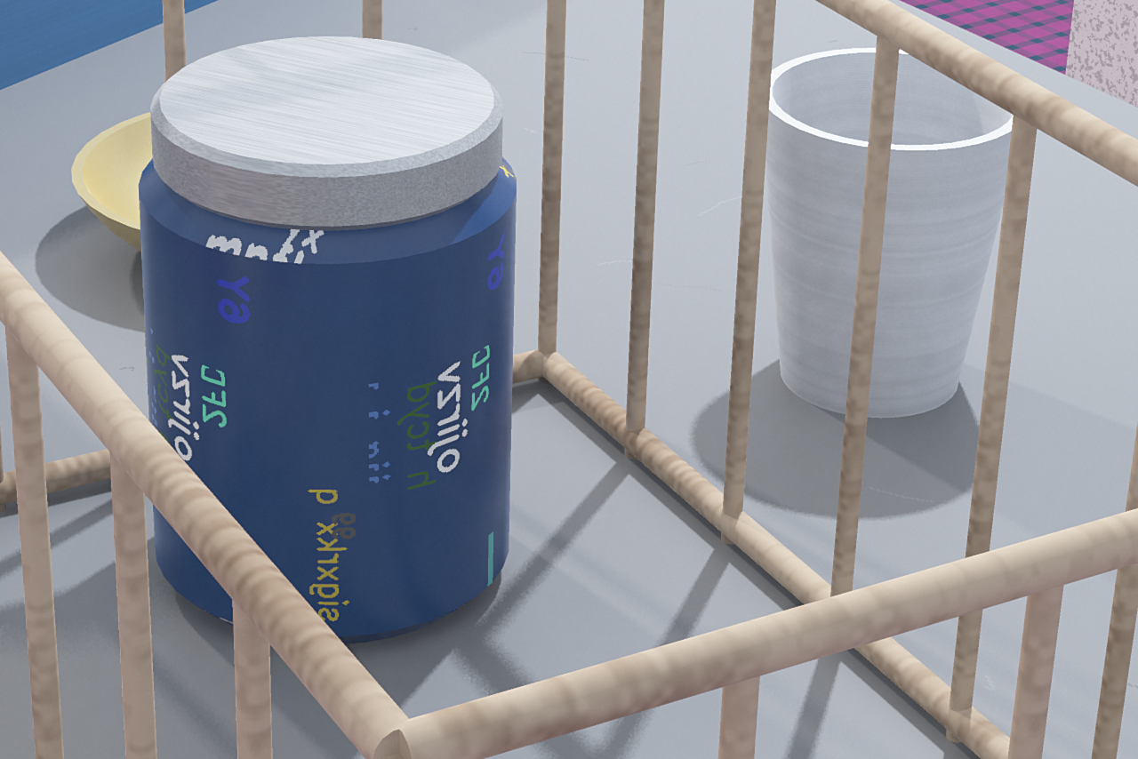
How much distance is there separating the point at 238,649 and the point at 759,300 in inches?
16.69

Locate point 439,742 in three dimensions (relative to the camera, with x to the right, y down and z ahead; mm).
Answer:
(-16, 45, 355)

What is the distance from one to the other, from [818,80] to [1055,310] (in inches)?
4.12

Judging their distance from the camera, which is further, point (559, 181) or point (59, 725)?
point (559, 181)

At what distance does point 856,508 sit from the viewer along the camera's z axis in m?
0.636

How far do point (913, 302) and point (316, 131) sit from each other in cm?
18.8

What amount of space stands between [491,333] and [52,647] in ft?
0.533

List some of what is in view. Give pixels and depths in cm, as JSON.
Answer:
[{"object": "cup", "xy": [919, 227], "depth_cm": 71.1}]

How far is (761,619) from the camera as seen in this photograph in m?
0.379

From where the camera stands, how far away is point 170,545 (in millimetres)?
647

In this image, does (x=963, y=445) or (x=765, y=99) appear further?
(x=963, y=445)

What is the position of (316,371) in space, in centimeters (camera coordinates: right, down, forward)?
(-5.3, -0.2, 60.4)

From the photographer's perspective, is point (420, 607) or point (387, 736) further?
point (420, 607)

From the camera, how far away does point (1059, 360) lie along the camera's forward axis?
77.6 cm

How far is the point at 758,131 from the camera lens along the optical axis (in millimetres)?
637

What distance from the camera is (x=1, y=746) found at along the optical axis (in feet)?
1.988

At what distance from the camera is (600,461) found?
720 millimetres

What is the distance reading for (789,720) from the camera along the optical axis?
0.622 meters
